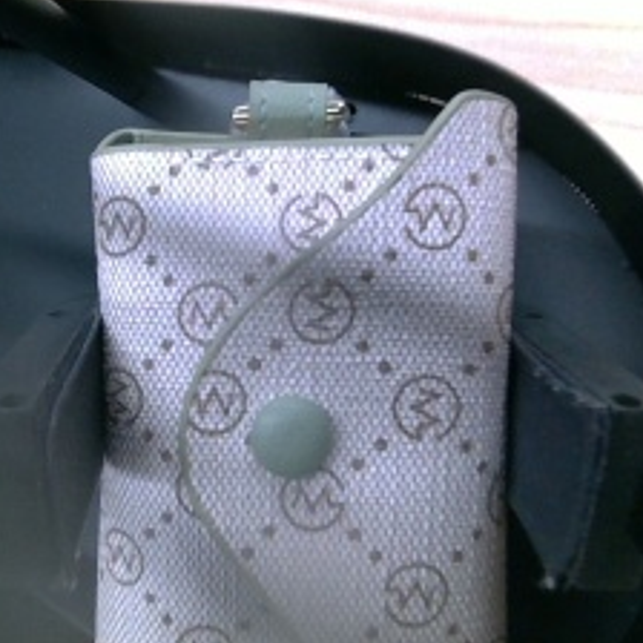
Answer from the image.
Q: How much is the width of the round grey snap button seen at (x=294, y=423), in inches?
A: 0.4
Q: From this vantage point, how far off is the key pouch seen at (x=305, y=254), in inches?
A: 3.1
